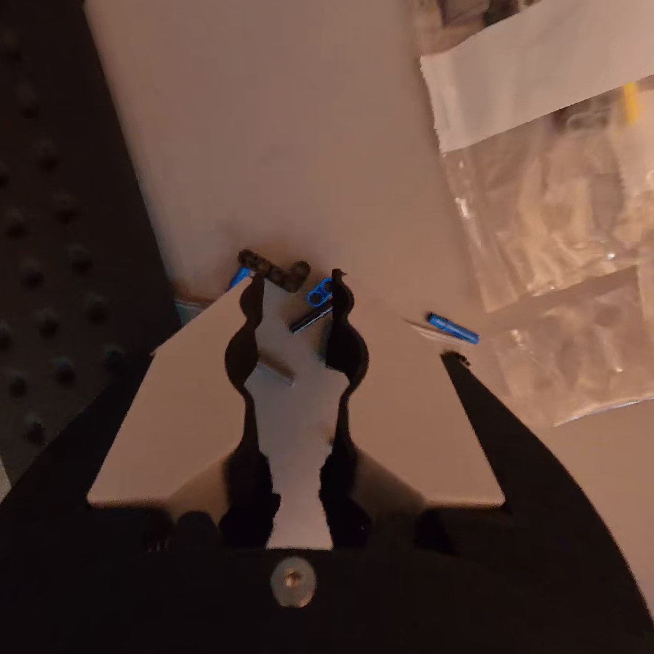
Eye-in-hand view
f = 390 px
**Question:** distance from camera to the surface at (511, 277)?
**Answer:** 17.9 cm

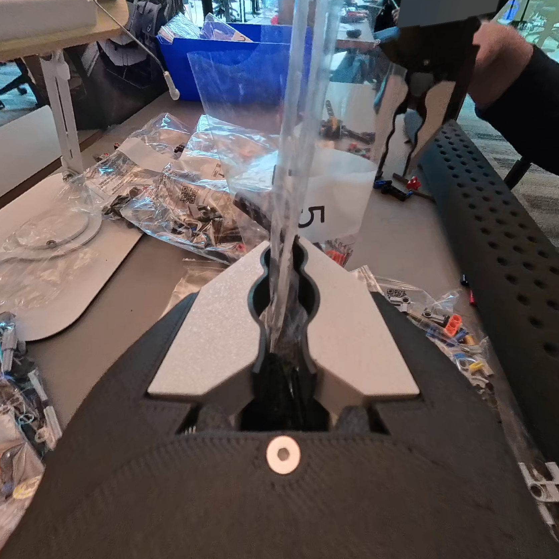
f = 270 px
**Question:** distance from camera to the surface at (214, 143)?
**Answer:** 32.3 cm

